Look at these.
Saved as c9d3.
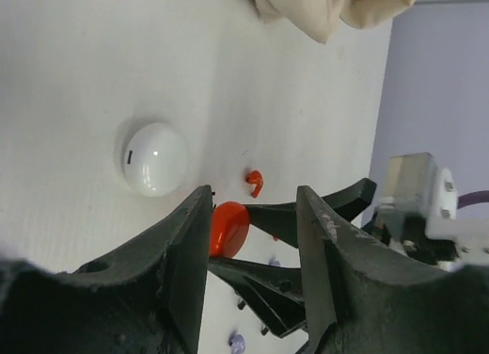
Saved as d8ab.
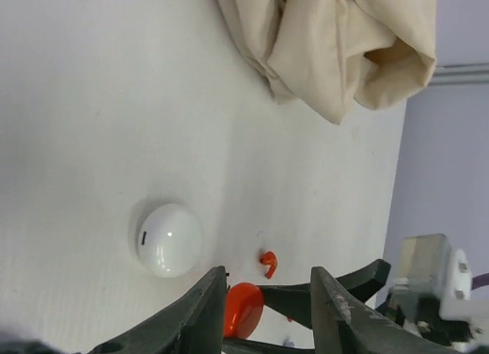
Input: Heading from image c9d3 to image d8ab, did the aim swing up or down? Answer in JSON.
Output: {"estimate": "up"}
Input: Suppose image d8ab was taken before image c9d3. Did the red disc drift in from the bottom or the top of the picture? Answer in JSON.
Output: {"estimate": "the bottom"}
